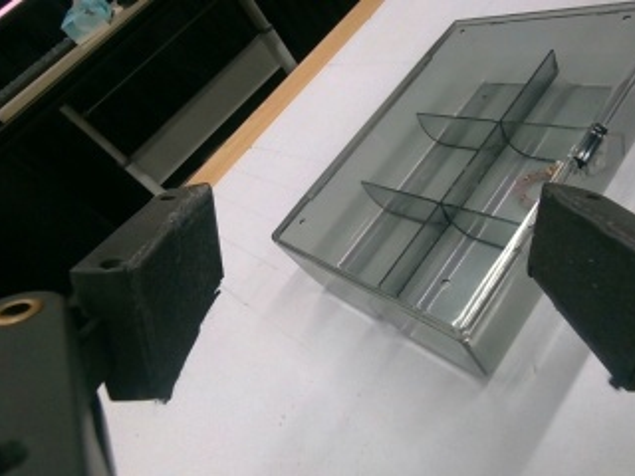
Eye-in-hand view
the small metal latch at (588,147) z distance from camera - 15.7 cm
the point at (233,322) depth from viewpoint - 28.0 cm
farther from camera (the point at (487,401) vs the point at (217,443)) - The point at (217,443)
viewer distance to the point at (558,423) - 15.0 cm
point-to-point distance the small metal latch at (588,147)–the point at (550,246) - 8.8 cm
sensor-to-point at (477,254) distance - 20.9 cm
